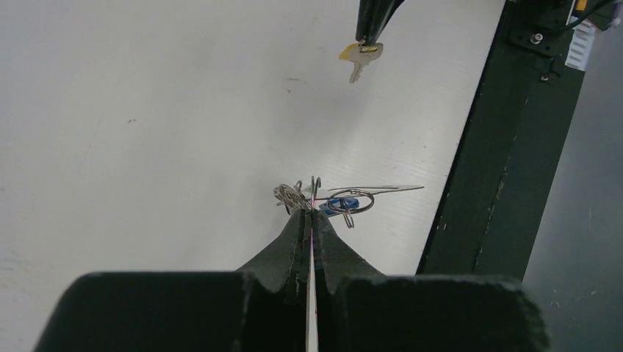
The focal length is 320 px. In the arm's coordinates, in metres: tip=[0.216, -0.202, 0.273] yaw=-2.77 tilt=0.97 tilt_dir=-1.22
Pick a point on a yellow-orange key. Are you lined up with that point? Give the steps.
Yellow-orange key: pixel (358, 58)
Spot straight below the gripper: (309, 212)
Gap right in the image ~ 0.035 m
Gap up in the image ~ 0.118 m
Image right, in the arm's axes = (cos(yaw), sin(yaw)) = (cos(-2.77), sin(-2.77)) = (-0.932, -0.363)
Image up, in the arm's axes = (-sin(yaw), cos(yaw)) = (0.363, -0.932)
Move = gap right * image right + gap up * image up = 0.035 * (-0.932, -0.363) + 0.118 * (0.363, -0.932) = (0.010, -0.123) m
Goal = tip + move = (0.216, -0.202) + (0.010, -0.123) = (0.226, -0.325) m
Distance to move = sqrt(0.010**2 + (-0.123)**2) = 0.123 m
Lined up (within 0.02 m)? 0.123 >= 0.02, so no
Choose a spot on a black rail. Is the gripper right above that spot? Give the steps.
Black rail: pixel (507, 147)
Spot straight below the gripper: (309, 212)
Gap right in the image ~ 0.261 m
Gap up in the image ~ 0.086 m
Image right, in the arm's axes = (cos(yaw), sin(yaw)) = (cos(-2.77), sin(-2.77)) = (-0.932, -0.363)
Image up, in the arm's axes = (-sin(yaw), cos(yaw)) = (0.363, -0.932)
Move = gap right * image right + gap up * image up = 0.261 * (-0.932, -0.363) + 0.086 * (0.363, -0.932) = (-0.212, -0.175) m
Goal = tip + move = (0.216, -0.202) + (-0.212, -0.175) = (0.004, -0.377) m
Distance to move = sqrt((-0.212)**2 + (-0.175)**2) = 0.275 m
Lined up (within 0.02 m)? 0.275 >= 0.02, so no
